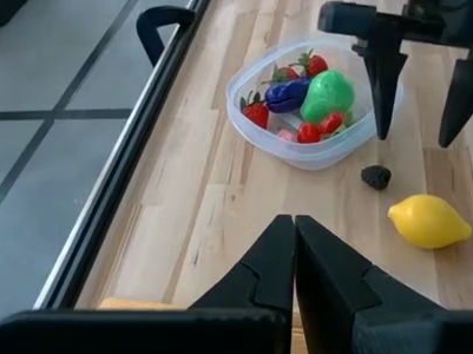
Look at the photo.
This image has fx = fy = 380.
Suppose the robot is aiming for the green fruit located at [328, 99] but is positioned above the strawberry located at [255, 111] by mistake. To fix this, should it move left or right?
right
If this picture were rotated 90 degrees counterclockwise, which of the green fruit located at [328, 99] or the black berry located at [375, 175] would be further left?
the green fruit
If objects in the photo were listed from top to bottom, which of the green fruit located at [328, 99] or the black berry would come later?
the black berry
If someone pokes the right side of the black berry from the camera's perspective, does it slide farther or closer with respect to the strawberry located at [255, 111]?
closer
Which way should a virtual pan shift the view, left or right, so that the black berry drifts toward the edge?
left
